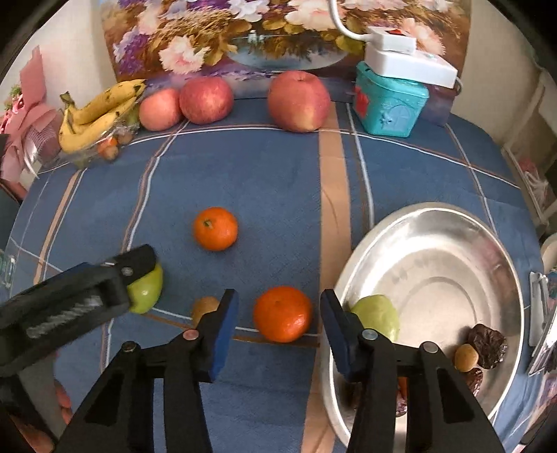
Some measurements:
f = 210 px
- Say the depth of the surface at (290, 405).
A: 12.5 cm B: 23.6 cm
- A
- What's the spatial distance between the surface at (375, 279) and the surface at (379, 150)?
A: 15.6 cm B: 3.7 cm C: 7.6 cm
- A
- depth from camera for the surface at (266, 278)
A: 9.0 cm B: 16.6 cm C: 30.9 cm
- B
